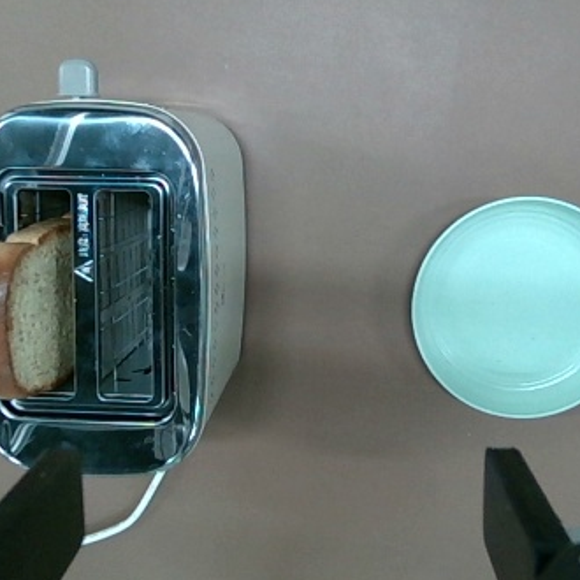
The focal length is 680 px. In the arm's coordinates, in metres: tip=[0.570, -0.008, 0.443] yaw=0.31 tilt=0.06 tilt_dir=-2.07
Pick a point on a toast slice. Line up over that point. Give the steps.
Toast slice: at (25, 285)
Going straight down, the gripper lands at: (338, 210)
Offset right in the image ≈ -0.183 m
Offset up in the image ≈ -0.014 m
Image right, in the arm's axes = (cos(yaw), sin(yaw)) = (cos(0.31), sin(0.31)) = (0.952, 0.305)
Image up, in the arm's axes = (-sin(yaw), cos(yaw)) = (-0.305, 0.952)
Move = offset right * image right + offset up * image up = -0.183 * (0.952, 0.305) + (-0.014) * (-0.305, 0.952) = (-0.170, -0.069) m
New position = tip + move = (0.570, -0.008) + (-0.170, -0.069) = (0.400, -0.077) m
Length of the move = sqrt((-0.170)^2 + (-0.069)^2) = 0.183 m
Lined up to begin with (within 0.02 m)? 0.183 >= 0.02, so no
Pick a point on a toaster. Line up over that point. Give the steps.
Toaster: at (145, 180)
Going straight down, the gripper lands at: (338, 210)
Offset right in the image ≈ -0.115 m
Offset up in the image ≈ 0.046 m
Image right, in the arm's axes = (cos(yaw), sin(yaw)) = (cos(0.31), sin(0.31)) = (0.952, 0.305)
Image up, in the arm's axes = (-sin(yaw), cos(yaw)) = (-0.305, 0.952)
Move = offset right * image right + offset up * image up = -0.115 * (0.952, 0.305) + 0.046 * (-0.305, 0.952) = (-0.124, 0.009) m
New position = tip + move = (0.570, -0.008) + (-0.124, 0.009) = (0.446, 0.001) m
Length of the move = sqrt((-0.124)^2 + 0.009^2) = 0.124 m
Lined up to begin with (within 0.02 m)? 0.124 >= 0.02, so no
